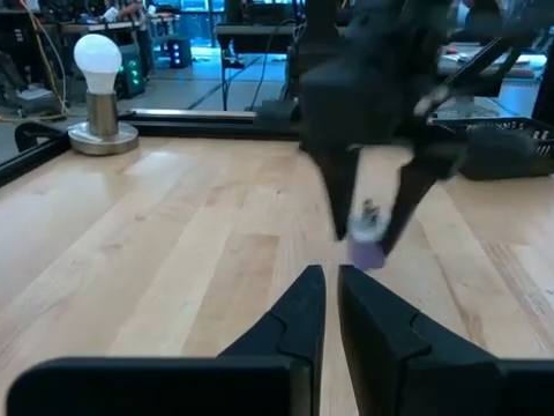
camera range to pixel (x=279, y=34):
91 cm
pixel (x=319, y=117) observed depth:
20 cm
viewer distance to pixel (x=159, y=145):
59 cm
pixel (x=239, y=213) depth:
40 cm
